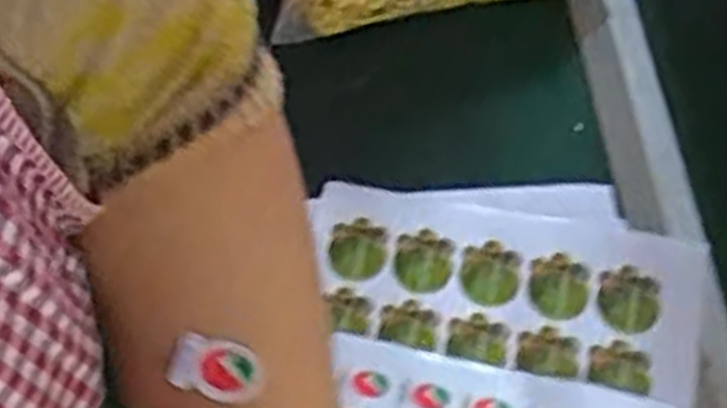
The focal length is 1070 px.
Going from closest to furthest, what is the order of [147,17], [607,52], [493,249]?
1. [147,17]
2. [493,249]
3. [607,52]

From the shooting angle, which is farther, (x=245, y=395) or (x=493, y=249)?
(x=493, y=249)

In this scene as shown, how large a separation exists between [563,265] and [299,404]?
269 millimetres

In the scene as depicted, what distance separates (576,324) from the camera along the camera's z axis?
0.584 meters

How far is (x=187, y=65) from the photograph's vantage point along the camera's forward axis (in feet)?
1.200

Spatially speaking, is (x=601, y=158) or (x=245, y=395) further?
(x=601, y=158)

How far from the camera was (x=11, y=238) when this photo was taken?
0.296m

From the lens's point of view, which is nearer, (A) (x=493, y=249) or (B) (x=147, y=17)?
(B) (x=147, y=17)

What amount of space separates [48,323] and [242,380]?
0.069 meters

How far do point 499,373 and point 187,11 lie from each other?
295 mm

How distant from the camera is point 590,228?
0.606 meters

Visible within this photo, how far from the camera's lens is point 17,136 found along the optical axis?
29.9cm

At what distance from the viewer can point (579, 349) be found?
1.900 ft

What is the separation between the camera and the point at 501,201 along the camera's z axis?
0.611m

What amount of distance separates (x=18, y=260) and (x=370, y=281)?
320 mm

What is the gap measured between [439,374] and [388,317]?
44 mm

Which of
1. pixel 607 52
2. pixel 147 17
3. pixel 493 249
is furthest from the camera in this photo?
pixel 607 52

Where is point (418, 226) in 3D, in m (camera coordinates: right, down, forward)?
(0.031, 0.013, 0.613)

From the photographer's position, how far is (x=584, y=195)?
2.008 feet

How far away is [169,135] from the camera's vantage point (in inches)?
14.46

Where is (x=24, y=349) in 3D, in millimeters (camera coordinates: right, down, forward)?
(-98, 42, 309)

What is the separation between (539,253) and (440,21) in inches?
6.62

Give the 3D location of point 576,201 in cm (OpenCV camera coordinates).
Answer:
(12.2, -0.1, 61.0)
